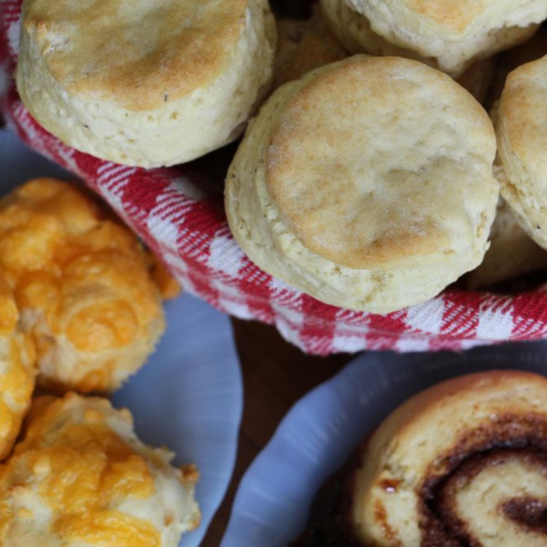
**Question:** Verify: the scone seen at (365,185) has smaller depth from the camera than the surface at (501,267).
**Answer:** yes

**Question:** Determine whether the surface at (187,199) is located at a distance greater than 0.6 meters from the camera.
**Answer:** no

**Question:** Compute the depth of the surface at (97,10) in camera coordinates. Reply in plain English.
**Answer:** That's 0.302 meters.

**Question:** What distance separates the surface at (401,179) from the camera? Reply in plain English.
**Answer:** 0.287 meters, roughly.

